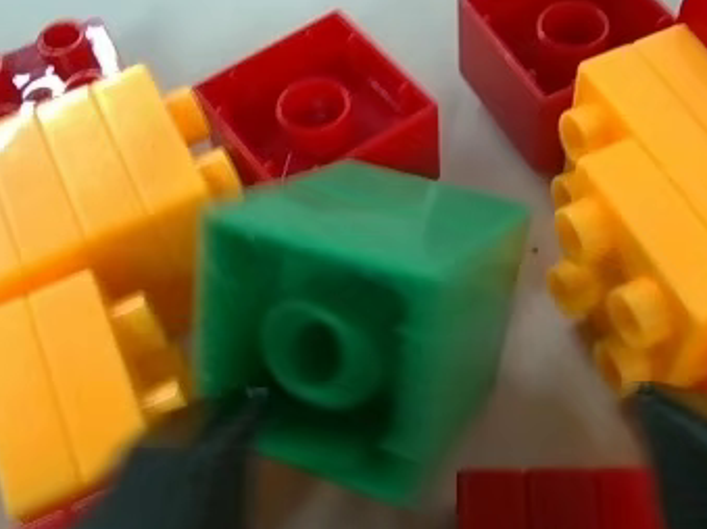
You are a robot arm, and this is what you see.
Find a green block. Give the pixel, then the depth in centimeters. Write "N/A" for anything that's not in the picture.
(x=359, y=325), 9.3 centimeters
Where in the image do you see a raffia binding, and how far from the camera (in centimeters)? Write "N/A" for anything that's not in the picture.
N/A
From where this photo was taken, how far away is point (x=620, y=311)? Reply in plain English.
The depth of point (x=620, y=311) is 11.0 centimeters.
